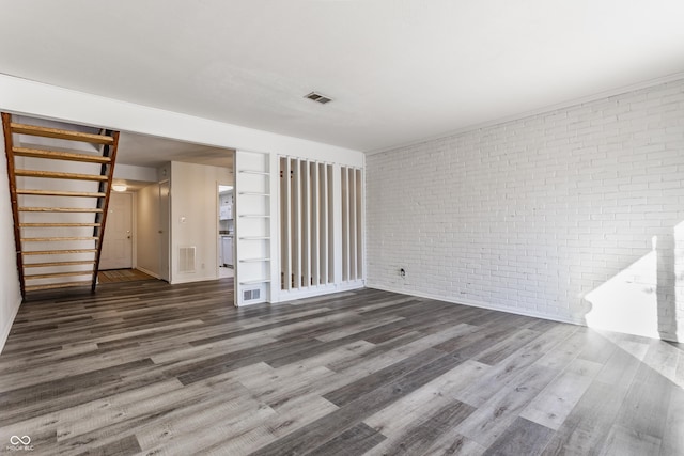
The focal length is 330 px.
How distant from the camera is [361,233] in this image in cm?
644

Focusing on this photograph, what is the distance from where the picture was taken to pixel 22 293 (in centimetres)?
537

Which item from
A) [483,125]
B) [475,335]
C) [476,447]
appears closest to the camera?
[476,447]

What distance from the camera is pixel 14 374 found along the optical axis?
8.30ft

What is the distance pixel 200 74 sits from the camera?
311cm

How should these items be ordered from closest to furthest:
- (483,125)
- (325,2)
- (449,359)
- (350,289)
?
(325,2) < (449,359) < (483,125) < (350,289)

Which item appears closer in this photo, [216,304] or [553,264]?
[553,264]

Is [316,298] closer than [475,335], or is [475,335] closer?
[475,335]

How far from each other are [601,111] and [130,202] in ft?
35.3

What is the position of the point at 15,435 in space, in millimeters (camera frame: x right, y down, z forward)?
(-1777, 1129, 1778)

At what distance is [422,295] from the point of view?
5.48 m

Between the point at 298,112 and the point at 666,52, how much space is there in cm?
363

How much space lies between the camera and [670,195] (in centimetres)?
329

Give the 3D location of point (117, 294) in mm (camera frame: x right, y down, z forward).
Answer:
(-3973, 1170, 5770)

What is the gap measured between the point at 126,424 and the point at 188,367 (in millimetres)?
777

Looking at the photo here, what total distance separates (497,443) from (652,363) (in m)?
2.05

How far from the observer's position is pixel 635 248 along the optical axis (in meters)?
3.48

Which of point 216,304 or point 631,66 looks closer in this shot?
point 631,66

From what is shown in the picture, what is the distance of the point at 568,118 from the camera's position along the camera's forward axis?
156 inches

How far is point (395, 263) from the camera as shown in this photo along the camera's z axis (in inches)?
234

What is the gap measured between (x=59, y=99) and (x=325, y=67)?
109 inches

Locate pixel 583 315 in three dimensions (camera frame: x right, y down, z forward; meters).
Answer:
(2.83, 1.03, 3.83)

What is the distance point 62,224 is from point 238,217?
2.33 m
